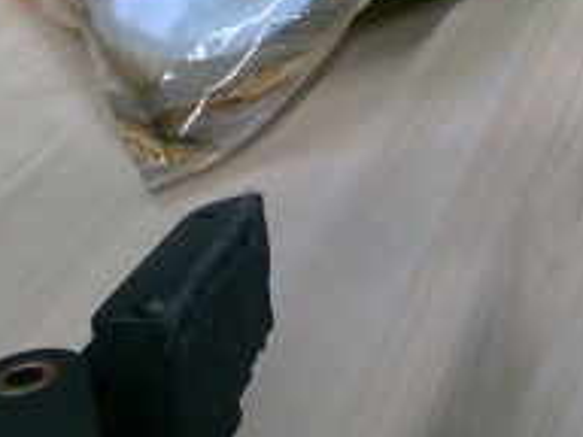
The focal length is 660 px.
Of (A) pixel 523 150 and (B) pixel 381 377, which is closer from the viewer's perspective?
(B) pixel 381 377

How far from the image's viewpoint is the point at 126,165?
0.22m

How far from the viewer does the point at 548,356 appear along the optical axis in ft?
0.55

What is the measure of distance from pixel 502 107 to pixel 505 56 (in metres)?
0.03

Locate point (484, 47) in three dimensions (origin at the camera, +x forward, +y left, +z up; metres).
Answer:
(0.242, -0.074, 0.066)

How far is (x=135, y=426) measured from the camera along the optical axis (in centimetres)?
7.5

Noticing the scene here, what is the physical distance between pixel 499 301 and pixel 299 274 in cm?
5.7

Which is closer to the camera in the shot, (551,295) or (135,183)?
(551,295)

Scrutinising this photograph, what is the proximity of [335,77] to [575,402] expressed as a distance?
0.449 feet

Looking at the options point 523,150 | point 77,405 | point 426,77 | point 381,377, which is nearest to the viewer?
point 77,405

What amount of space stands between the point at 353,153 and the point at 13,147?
0.351 feet

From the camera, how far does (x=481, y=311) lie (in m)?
0.18

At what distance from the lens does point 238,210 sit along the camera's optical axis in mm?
97

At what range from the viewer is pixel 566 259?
0.608ft

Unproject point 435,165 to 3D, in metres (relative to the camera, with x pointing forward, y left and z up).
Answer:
(0.210, -0.047, 0.017)

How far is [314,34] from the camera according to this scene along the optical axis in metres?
0.21

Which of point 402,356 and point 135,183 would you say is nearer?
point 402,356

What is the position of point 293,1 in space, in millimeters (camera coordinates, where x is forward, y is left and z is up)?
(214, -1, 70)

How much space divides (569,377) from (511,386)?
1.6 cm

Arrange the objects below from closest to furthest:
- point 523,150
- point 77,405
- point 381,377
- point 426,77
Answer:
1. point 77,405
2. point 381,377
3. point 523,150
4. point 426,77

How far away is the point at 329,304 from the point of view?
0.18 metres

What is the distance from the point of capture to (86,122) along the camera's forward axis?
23.1cm

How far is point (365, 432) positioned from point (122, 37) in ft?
0.48
